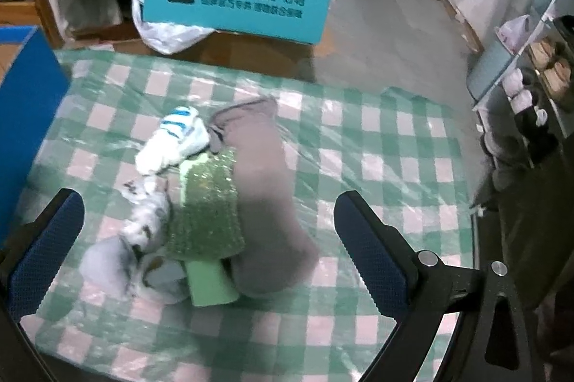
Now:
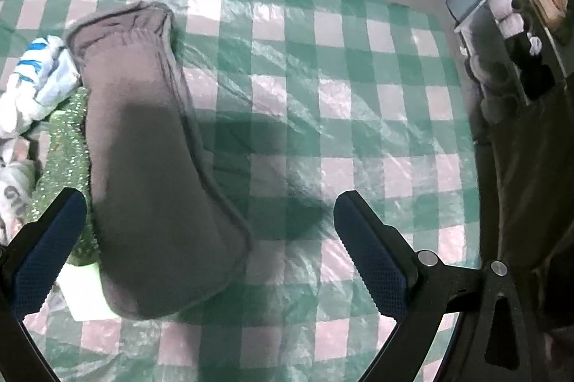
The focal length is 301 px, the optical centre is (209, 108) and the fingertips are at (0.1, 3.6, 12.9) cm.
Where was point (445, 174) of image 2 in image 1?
[446, 219]
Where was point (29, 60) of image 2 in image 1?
[176, 122]
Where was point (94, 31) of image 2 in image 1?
[236, 112]
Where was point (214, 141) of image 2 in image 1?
[294, 190]
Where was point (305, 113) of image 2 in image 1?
[353, 175]
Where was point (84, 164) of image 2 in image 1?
[235, 194]
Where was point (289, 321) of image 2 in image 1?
[339, 313]
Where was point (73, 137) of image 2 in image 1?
[226, 177]
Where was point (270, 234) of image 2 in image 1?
[328, 253]
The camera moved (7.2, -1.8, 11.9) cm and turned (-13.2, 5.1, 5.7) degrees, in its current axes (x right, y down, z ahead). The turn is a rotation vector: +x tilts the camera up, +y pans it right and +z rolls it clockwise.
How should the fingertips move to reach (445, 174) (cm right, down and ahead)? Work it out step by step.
In image 1: (446, 219)
Lens distortion: too large to triangulate
Depth by eye ≈ 21.4 cm
Right of the camera ≈ 22.3 cm
Down from the camera ≈ 6.3 cm
From the fingertips = (right, down, depth) - fingertips = (22.3, 6.3, 21.4) - (0.1, 3.6, 12.9) = (22.2, 2.7, 8.5) cm
Between the fingers? no
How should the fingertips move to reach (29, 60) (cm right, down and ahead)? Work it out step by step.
In image 1: (176, 122)
Lens distortion: too large to triangulate
Depth by eye ≈ 20.4 cm
Right of the camera ≈ -14.2 cm
Down from the camera ≈ -3.8 cm
From the fingertips = (right, down, depth) - fingertips = (-14.2, -3.8, 20.4) - (0.1, 3.6, 12.9) = (-14.3, -7.4, 7.5) cm
Between the fingers? no
